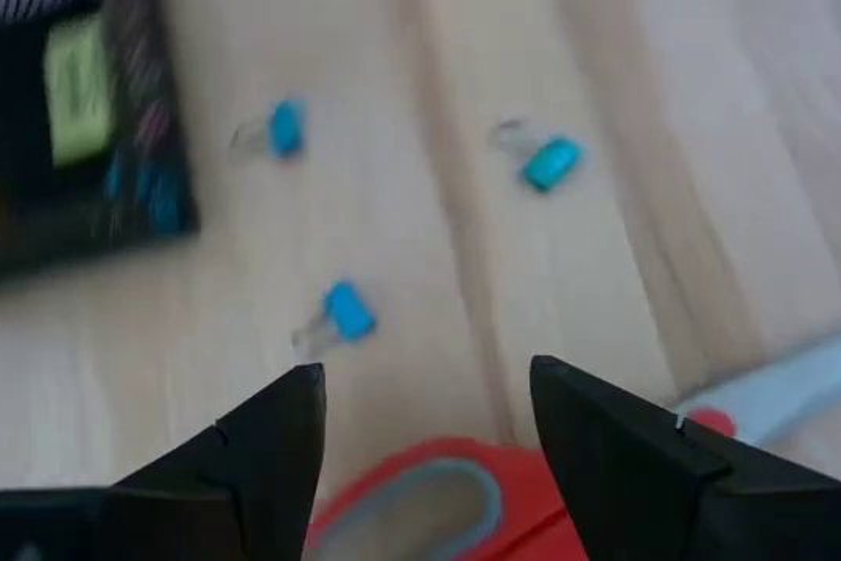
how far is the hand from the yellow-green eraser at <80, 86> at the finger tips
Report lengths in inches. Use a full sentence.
The straight-line distance between the gripper tips and the yellow-green eraser at <80, 86> is 6.5 inches.
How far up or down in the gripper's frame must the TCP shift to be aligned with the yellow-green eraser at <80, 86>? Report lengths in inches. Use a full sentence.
The gripper's vertical error to the yellow-green eraser at <80, 86>, expressed in its own frame, is 2.4 inches up.
